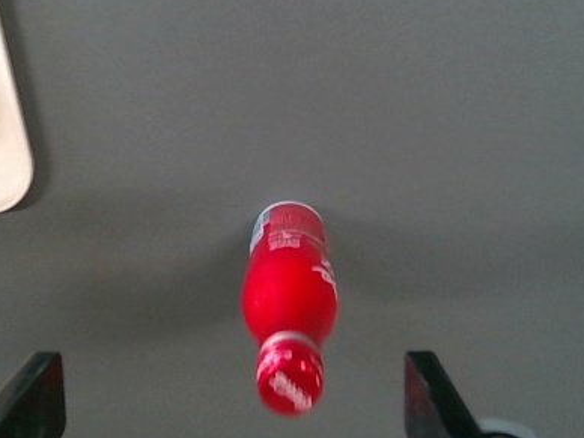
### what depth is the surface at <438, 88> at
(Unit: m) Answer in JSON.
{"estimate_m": 0.39}

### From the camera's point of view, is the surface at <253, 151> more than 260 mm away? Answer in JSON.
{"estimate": true}

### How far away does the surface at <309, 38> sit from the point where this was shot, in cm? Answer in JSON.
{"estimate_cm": 37}

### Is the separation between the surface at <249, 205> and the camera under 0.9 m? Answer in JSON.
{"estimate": true}

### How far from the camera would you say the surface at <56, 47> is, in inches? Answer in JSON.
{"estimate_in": 14}

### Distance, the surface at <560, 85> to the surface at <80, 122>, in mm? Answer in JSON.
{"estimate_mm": 323}

